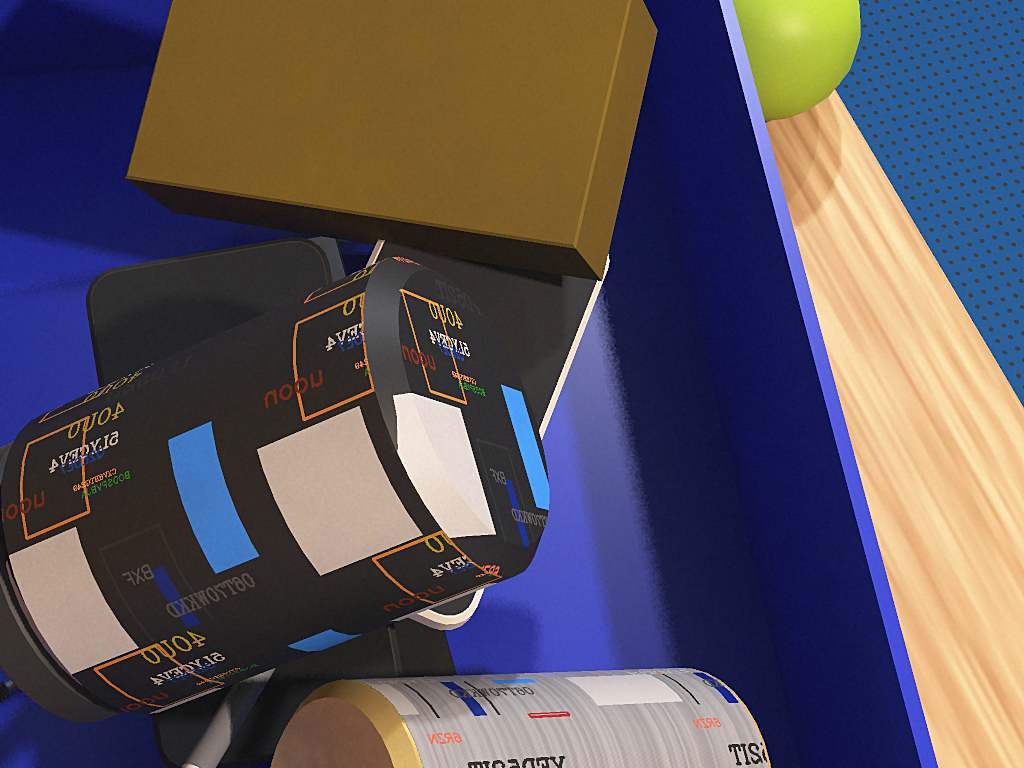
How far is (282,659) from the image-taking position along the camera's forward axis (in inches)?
21.00

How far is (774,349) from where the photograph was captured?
65.7cm

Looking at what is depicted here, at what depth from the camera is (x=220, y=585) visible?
1.665 feet

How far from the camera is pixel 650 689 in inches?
21.75

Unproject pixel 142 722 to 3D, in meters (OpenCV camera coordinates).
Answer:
(-0.116, 0.106, 0.663)

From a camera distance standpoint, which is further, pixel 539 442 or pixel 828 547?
pixel 828 547

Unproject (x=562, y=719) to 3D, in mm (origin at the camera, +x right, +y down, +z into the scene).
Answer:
(13, 83, 523)

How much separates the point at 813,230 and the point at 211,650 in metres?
0.351

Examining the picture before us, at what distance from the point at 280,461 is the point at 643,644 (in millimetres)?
227

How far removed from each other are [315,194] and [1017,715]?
28.4cm

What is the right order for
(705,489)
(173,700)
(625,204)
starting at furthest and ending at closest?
1. (625,204)
2. (705,489)
3. (173,700)

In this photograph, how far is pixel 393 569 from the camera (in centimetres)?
50.1

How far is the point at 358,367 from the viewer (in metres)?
0.490

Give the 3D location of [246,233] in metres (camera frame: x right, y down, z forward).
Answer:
(-0.097, -0.055, 0.771)

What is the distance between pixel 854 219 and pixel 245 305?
0.267 meters

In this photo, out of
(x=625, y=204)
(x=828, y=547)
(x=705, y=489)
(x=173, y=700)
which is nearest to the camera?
(x=173, y=700)

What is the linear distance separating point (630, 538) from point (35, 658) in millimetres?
241

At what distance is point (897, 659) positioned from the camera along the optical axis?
56.1 centimetres

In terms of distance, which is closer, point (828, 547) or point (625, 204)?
point (828, 547)

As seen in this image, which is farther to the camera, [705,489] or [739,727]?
[705,489]

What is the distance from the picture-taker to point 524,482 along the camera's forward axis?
1.745 ft

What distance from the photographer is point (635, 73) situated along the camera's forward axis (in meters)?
0.630

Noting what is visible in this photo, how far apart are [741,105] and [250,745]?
251mm
